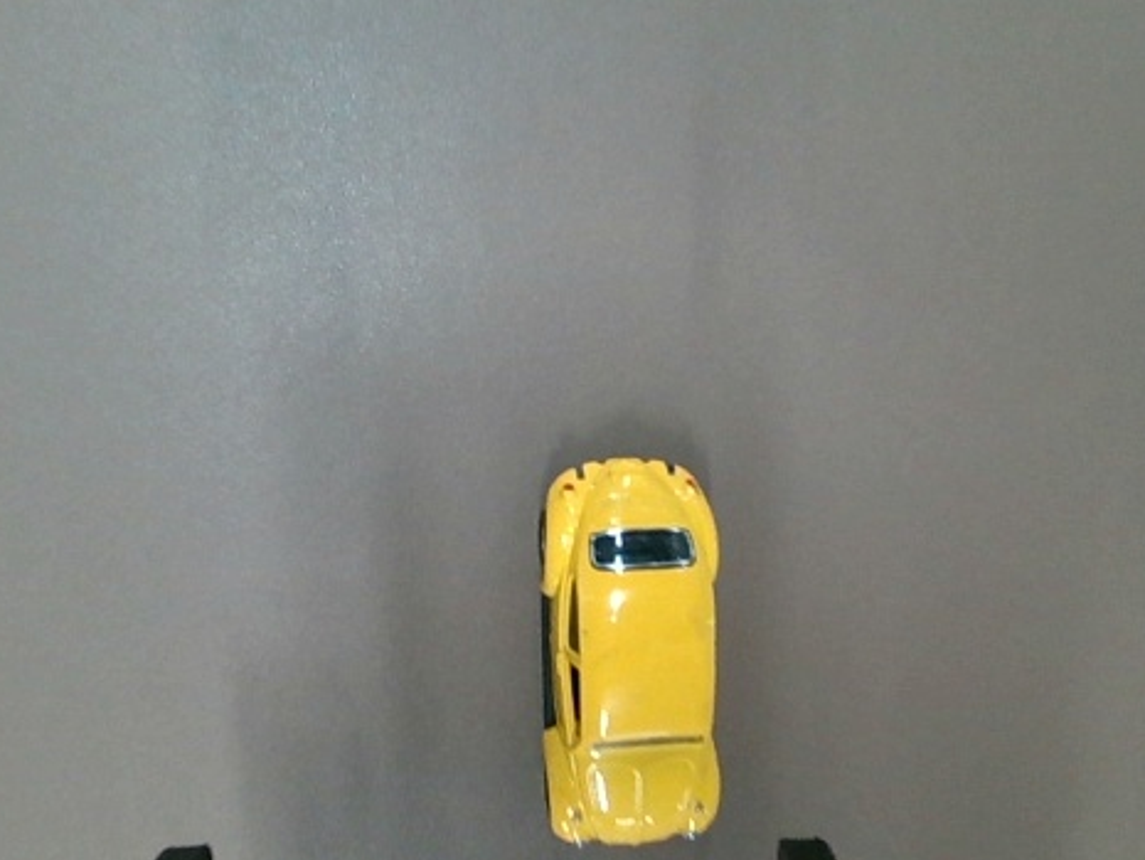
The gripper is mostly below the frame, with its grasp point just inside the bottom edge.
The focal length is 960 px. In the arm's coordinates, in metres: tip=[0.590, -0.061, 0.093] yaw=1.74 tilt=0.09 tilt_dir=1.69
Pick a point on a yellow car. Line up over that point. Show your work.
Yellow car: pixel (631, 548)
Where the gripper would land: (485, 677)
Offset right in the picture ≈ 0.036 m
Offset up in the picture ≈ 0.040 m
Picture right, in the arm's axes = (cos(yaw), sin(yaw)) = (cos(1.74), sin(1.74)) = (-0.168, 0.986)
Picture up, in the arm's axes = (-sin(yaw), cos(yaw)) = (-0.986, -0.168)
Move = offset right × picture right + offset up × picture up = 0.036 × (-0.168, 0.986) + 0.040 × (-0.986, -0.168) = (-0.045, 0.029) m
Goal = tip + move = (0.590, -0.061) + (-0.045, 0.029) = (0.545, -0.032) m
Length of the move = √((-0.045)² + 0.029²) = 0.054 m
Lined up before the move (within 0.02 m)? 0.054 ≥ 0.02, so no
